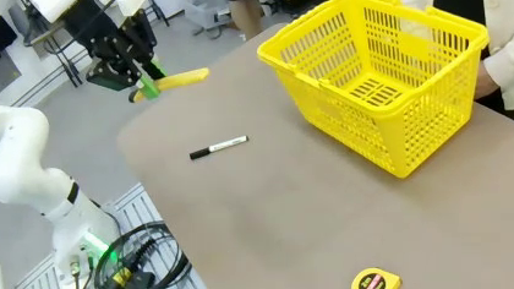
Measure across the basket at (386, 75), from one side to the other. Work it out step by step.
True size: about 28.2 cm
Edge pixels: (330, 136), (411, 7)
Apparent size = sqrt((411 - 330)^2 + (136 - 7)^2) = 152 px
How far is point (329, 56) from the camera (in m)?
0.88
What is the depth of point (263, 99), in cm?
101.3
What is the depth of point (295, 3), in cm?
328.0
